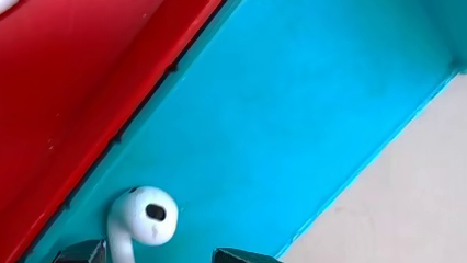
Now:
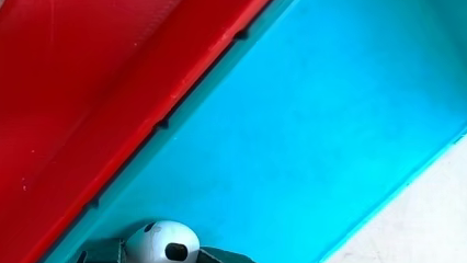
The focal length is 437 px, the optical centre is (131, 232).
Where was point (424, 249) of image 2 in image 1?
[411, 205]
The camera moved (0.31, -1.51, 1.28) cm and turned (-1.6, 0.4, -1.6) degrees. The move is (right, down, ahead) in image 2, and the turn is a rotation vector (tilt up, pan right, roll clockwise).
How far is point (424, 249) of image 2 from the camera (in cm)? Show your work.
Match in image 1: (411, 205)
Lens distortion: small
Without the rotation = (411, 205) rotated by (1.6, -0.4, 1.6) degrees = (408, 201)
Disparity in y = 201 − 249 = -48 px
Pixels from centre = 201 − 232 = -31 px
Depth = (focal length × move down − pixels from centre × move ahead) / disparity = (437 × (-1.51) − (-31) × 1.28) / (-48) = (-659.87 − (-39.68)) / (-48) = -620.19 / (-48) = 12.9 cm
